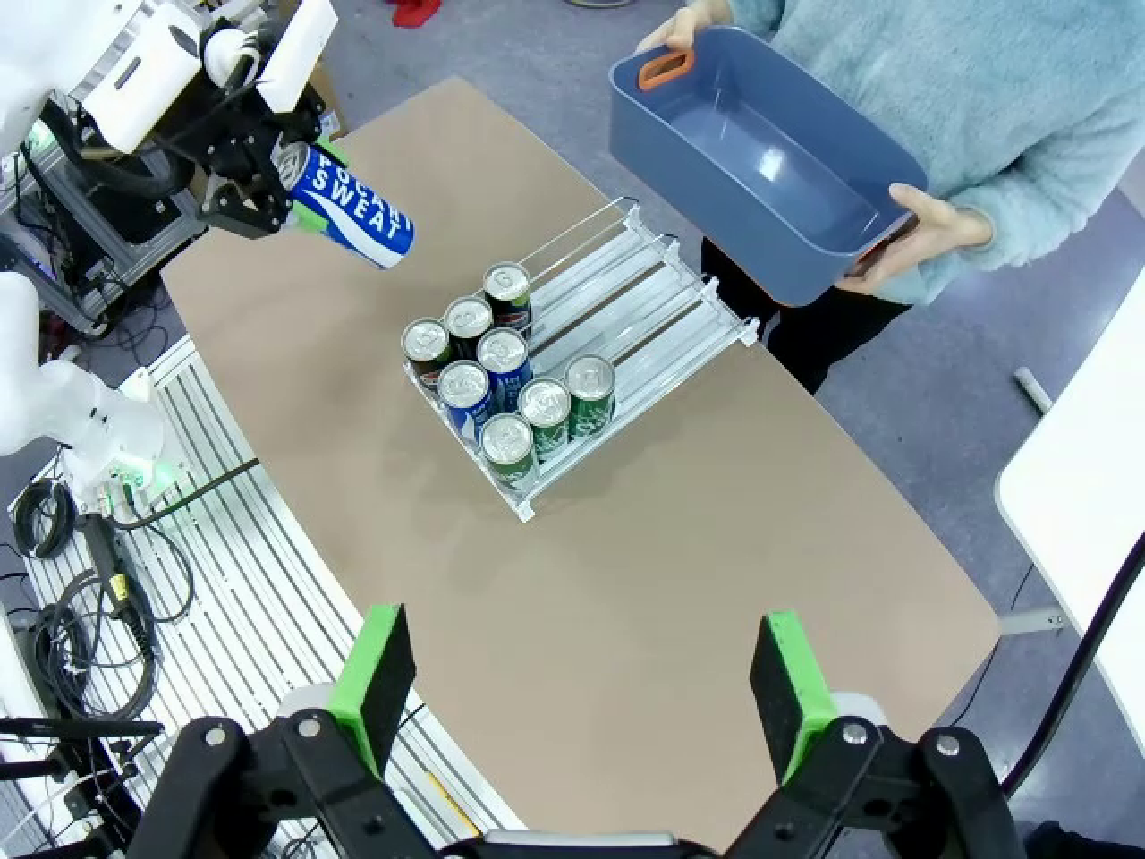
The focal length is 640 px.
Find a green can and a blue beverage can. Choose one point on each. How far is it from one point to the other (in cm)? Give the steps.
Green can: at (507, 437), depth ≈ 61.7 cm
Blue beverage can: at (462, 383), depth ≈ 63.3 cm
Gap in the image plane ≈ 7.1 cm
Depth gap = 63.3 − 61.7 = 1.6 cm
Straight-line distance = √(gap in the image plane² + depth gap²) = √(7.1² + 1.6²) = 7.3 cm
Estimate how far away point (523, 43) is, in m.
2.141
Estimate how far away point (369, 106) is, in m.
2.055
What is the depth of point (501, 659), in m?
0.687
